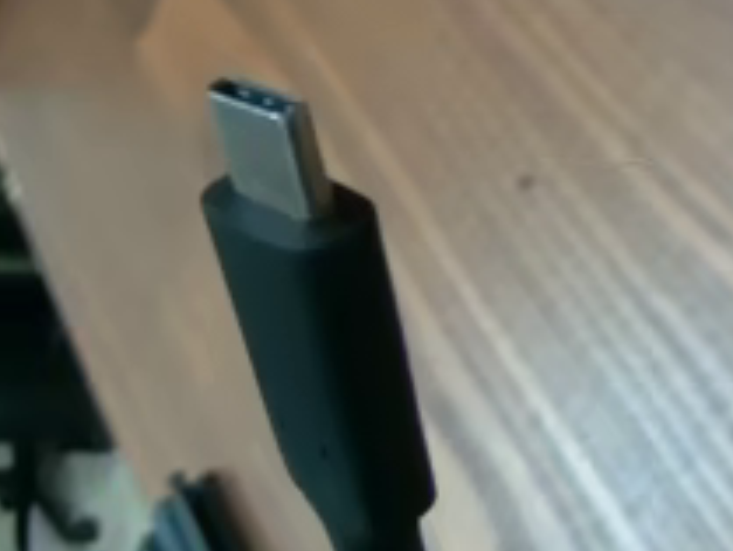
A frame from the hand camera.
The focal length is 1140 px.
Find how much deeper the surface at (75, 514) is than the surface at (713, 545) in this image. A rough figure will do. Say it as you would aloud.
two hundred twenty-seven centimetres
I'd like to know the distance between the surface at (443, 366) and the surface at (601, 68). A rough figure will do. Say it as you would aloud.
ten centimetres
Please tell me the depth of the surface at (285, 489) as seen from the camera. A rough figure will do. Say it as you would aloud.
forty-one centimetres
is the surface at (187, 517) further away than 30 centimetres from cam
yes
Which is more close to camera, the surface at (604, 215) or the surface at (443, 366)?
the surface at (604, 215)
How much distance separates the camera from the surface at (601, 68)? A rough figure will do. Say it as you would aloud.
twenty-nine centimetres
So how far is the surface at (187, 517) from the surface at (604, 215)? A rough figure will do. Say it as you would aloud.
twenty-two centimetres
